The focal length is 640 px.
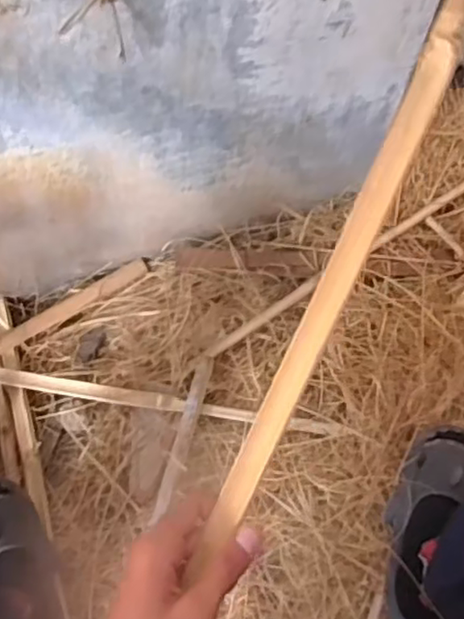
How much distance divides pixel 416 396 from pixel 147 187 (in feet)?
1.683

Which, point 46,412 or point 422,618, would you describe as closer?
point 422,618

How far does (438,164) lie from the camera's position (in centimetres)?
116.0

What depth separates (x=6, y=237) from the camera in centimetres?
95.5

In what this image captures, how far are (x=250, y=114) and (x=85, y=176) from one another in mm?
250

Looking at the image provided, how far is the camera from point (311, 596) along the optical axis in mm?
875

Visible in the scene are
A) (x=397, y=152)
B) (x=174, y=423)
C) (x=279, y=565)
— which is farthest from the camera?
(x=174, y=423)

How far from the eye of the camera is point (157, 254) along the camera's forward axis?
111.1cm

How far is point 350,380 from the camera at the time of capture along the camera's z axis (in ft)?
3.237

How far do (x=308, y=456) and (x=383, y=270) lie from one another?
1.152ft

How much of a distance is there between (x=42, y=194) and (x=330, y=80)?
0.440 m

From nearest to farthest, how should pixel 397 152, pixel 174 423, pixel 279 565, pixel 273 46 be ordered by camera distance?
pixel 397 152 < pixel 273 46 < pixel 279 565 < pixel 174 423

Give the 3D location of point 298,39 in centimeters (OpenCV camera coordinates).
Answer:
(8.5, -34.3, 80.4)

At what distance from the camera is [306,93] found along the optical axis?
898 millimetres

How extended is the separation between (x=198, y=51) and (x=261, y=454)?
21.25 inches

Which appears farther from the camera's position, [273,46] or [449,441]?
[449,441]

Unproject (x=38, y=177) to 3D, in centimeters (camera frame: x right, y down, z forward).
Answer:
(-26.9, -18.3, 86.8)

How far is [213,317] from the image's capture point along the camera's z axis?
1.072m

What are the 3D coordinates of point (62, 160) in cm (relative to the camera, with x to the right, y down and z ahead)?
(-23.4, -20.5, 86.3)

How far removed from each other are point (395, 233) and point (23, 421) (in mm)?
698

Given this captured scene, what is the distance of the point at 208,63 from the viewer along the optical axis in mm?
793

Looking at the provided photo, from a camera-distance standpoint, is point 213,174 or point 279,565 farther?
point 213,174

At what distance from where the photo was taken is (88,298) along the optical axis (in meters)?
1.081
